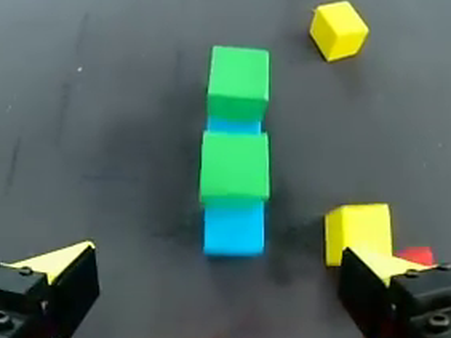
I need the green cube @ (239,71) at the yellow cube @ (338,31). Do I move it left or right in the picture? right
Is the green cube @ (239,71) broader than 7 centimetres? Answer yes or no. no
